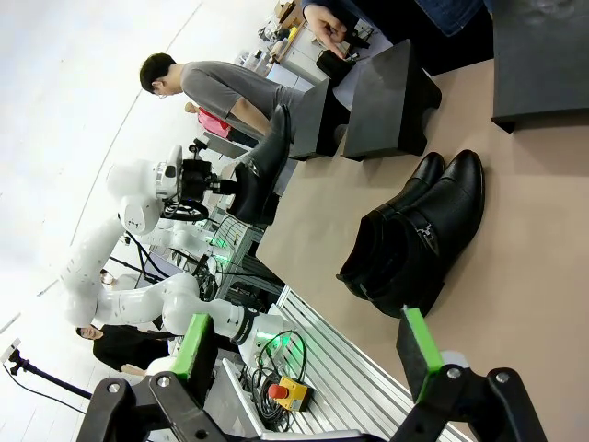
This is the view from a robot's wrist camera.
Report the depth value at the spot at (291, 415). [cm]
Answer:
82.0 cm
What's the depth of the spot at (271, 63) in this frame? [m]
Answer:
3.226 m
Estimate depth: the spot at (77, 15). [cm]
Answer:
261.6 cm
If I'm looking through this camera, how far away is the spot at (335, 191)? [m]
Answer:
0.878 m
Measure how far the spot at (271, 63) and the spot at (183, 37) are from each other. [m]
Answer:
1.037 m
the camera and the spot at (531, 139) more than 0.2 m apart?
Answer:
yes
